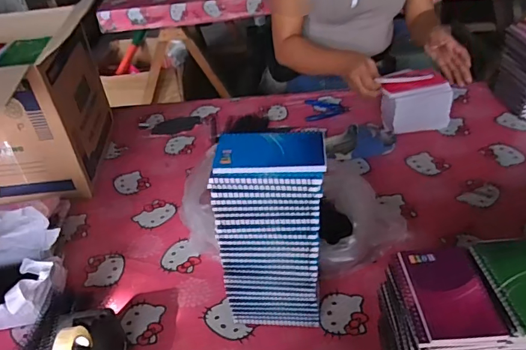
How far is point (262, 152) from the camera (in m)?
0.55
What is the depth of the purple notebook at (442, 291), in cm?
52.2
